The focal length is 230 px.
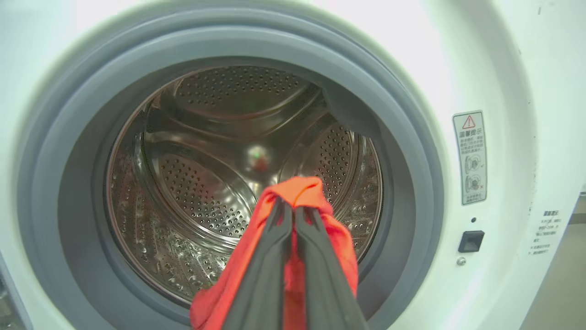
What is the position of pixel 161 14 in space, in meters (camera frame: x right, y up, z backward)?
(-0.072, 0.079, -0.122)

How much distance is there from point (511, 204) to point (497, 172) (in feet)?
0.106

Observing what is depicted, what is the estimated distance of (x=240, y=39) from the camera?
0.420 ft

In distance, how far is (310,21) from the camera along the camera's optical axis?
131mm

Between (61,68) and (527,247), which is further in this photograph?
(527,247)

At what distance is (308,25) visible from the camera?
12.9cm

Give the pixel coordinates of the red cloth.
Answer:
(297,189)

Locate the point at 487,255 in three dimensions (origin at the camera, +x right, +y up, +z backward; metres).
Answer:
(0.177, -0.089, -0.194)

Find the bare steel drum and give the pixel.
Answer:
(201,174)

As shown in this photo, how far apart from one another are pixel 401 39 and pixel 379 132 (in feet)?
0.213

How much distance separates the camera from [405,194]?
0.583 ft

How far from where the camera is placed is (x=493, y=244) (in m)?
0.190

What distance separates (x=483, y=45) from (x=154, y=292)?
383mm

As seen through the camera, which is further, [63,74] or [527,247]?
[527,247]

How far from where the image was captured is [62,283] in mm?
170

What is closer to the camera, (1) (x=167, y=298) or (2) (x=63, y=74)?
(2) (x=63, y=74)

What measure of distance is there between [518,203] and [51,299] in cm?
38.9

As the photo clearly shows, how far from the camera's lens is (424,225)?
180 mm

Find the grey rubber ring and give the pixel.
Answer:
(412, 151)

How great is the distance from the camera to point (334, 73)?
0.139 meters
